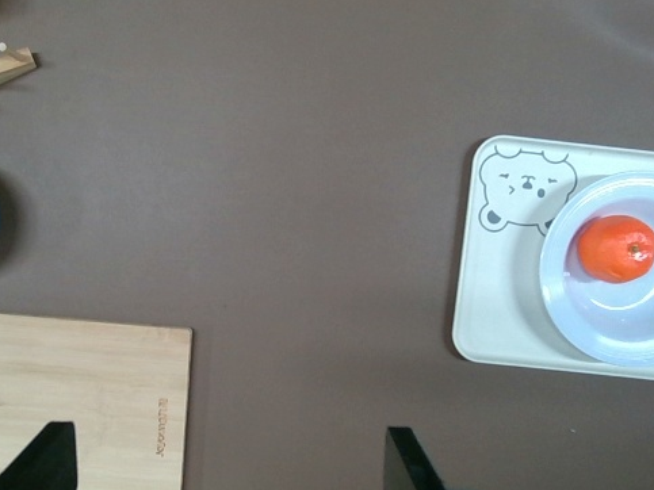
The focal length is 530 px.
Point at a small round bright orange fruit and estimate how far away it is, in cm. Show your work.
Position in the image: (616, 245)
Opposite edges: (617, 215), (617, 282)
Size in the image = 282 - 215 = 67 px
True size ≈ 7.4 cm
Distance from the camera = focal length · true size / size in the image = 530 · 7.4 / 67 = 58.5 cm
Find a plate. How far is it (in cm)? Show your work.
Position in the image: (634, 322)
Opposite edges: (616, 175), (616, 364)
Size in the image = 364 - 175 = 189 px
True size ≈ 22.1 cm
Distance from the camera = focal length · true size / size in the image = 530 · 22.1 / 189 = 62.0 cm
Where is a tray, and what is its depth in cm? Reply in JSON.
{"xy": [501, 325], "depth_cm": 61.9}
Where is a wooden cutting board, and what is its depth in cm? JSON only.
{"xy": [114, 379], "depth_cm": 61.3}
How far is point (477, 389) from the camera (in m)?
0.625
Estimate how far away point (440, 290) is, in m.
0.622
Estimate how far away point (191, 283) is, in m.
0.623
